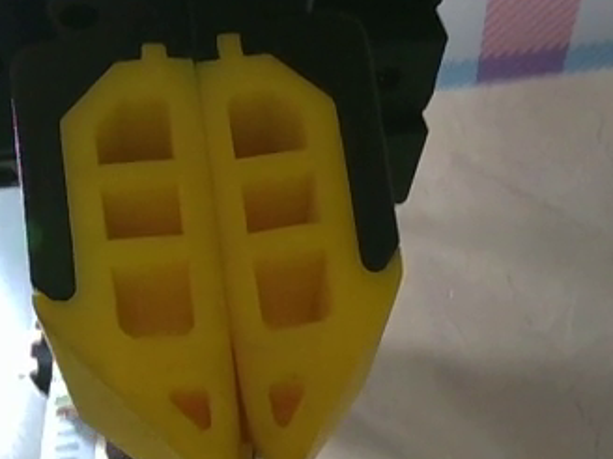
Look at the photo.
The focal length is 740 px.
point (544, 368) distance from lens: 511 millimeters
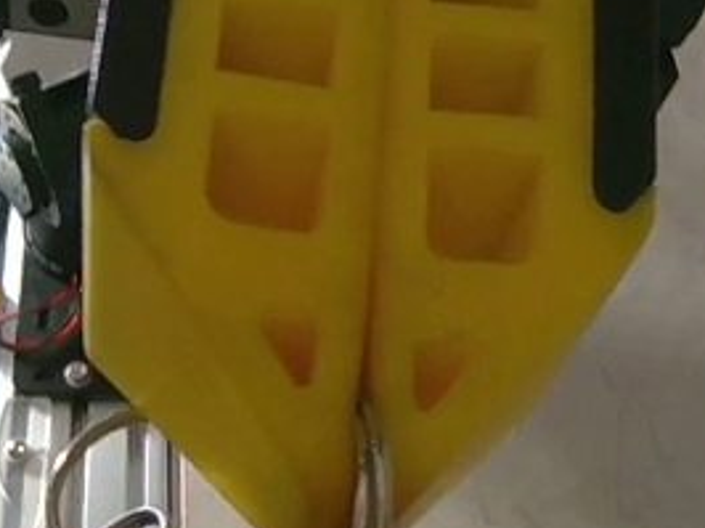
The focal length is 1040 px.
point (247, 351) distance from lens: 85 millimeters
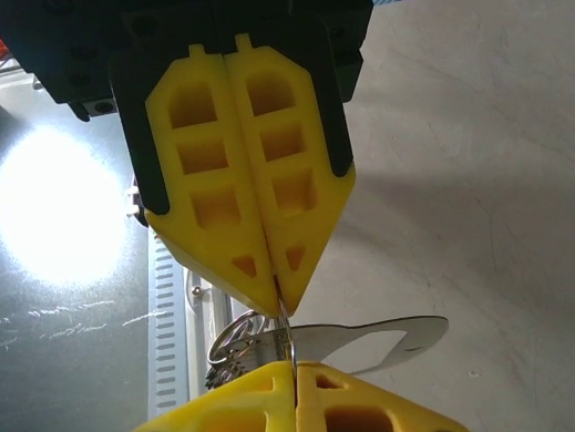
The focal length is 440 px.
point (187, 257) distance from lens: 101 millimeters
